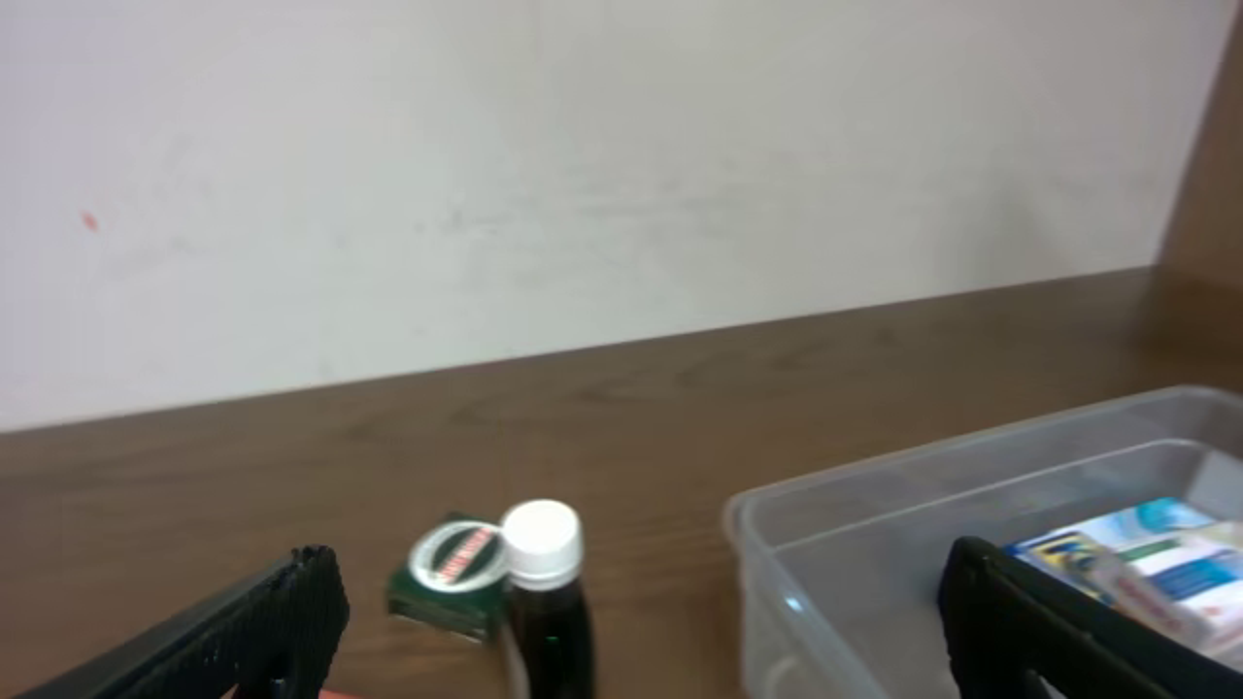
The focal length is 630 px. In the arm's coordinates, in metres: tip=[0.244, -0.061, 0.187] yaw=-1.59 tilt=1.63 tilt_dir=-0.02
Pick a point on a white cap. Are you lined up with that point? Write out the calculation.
White cap: at (540, 531)
Spot straight below the gripper: below the image
Offset right in the image ≈ -0.029 m
Offset up in the image ≈ 0.116 m
Image right, in the arm's axes = (cos(yaw), sin(yaw)) = (cos(-1.59), sin(-1.59)) = (-0.019, -1.000)
Image up, in the arm's axes = (-sin(yaw), cos(yaw)) = (1.000, -0.019)
Move = offset right * image right + offset up * image up = -0.029 * (-0.019, -1.000) + 0.116 * (1.000, -0.019) = (0.117, 0.027) m
Target = tip + move = (0.244, -0.061) + (0.117, 0.027) = (0.361, -0.034) m
Distance to move = sqrt(0.117^2 + 0.027^2) = 0.120 m
Lined up (within 0.02 m)? 0.120 >= 0.02, so no
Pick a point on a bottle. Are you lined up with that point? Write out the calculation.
Bottle: at (550, 653)
Spot straight below the gripper: below the image
Offset right in the image ≈ -0.026 m
Offset up in the image ≈ 0.103 m
Image right, in the arm's axes = (cos(yaw), sin(yaw)) = (cos(-1.59), sin(-1.59)) = (-0.019, -1.000)
Image up, in the arm's axes = (-sin(yaw), cos(yaw)) = (1.000, -0.019)
Move = offset right * image right + offset up * image up = -0.026 * (-0.019, -1.000) + 0.103 * (1.000, -0.019) = (0.103, 0.024) m
Target = tip + move = (0.244, -0.061) + (0.103, 0.024) = (0.347, -0.037) m
Distance to move = sqrt(0.103^2 + 0.024^2) = 0.106 m
Lined up (within 0.02 m)? 0.106 >= 0.02, so no
